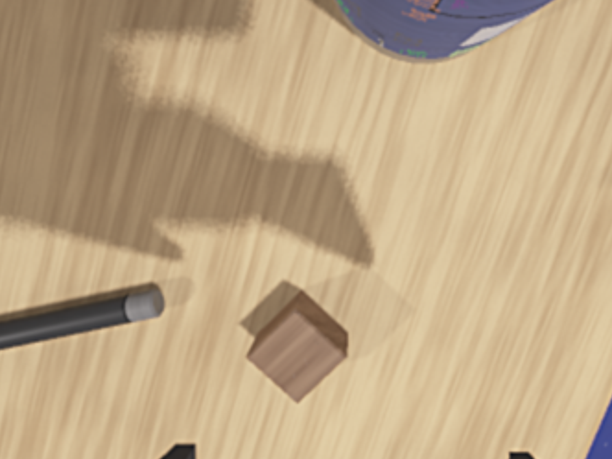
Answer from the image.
| the spot at pixel 522,107-to-pen @ 35,329 depth gap | 0.030 m |
| measured depth of the block @ 299,347 | 0.169 m |
| the spot at pixel 391,399 observed depth | 0.191 m |
| 3D dist the pen @ 35,329 to the block @ 299,347 | 0.099 m |
| the spot at pixel 2,96 observed depth | 0.181 m |
| the spot at pixel 271,146 camera range | 0.174 m |
| the spot at pixel 388,417 depth estimate | 0.193 m |
